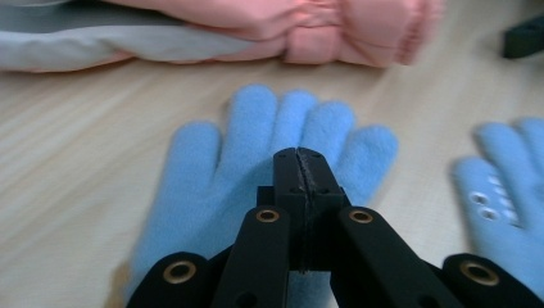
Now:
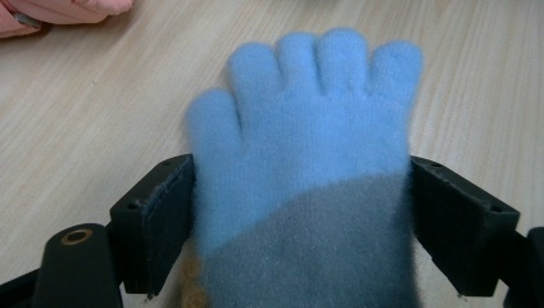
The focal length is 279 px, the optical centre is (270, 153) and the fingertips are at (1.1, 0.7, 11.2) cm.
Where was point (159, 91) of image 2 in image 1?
[419, 135]
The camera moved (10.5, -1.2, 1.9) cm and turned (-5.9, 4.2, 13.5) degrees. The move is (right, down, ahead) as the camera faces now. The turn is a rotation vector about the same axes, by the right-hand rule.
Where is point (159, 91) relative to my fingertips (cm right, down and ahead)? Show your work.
Match in image 1: (419, 135)
Lens distortion: small
Corrected for the turn = (419, 135) rotated by (5.9, -4.2, -13.5) degrees = (385, 76)
Shift in x = 385 - 159 = 226 px
Pixels from centre = 385 - 270 = 115 px
Depth = (focal length * move right - pixels from centre * move ahead) / shift = (279 * 10.5 - 115 * 1.9) / 226 = (2929.5 - 218.5) / 226 = 2711 / 226 = 12.0 cm
Right of the camera = (x - centre x) * depth / focal length = (159 - 270) * 12.0 / 279 = -4.8 cm
Down from the camera = (y - centre y) * depth / focal length = (91 - 153) * 12.0 / 279 = -2.7 cm
Offset = (right, down, depth) - fingertips = (-4.8, -2.7, 12.0) - (1.1, 0.7, 11.2) = (-5.9, -3.4, 0.8) cm
If I closed now, would that point be between the fingertips? no
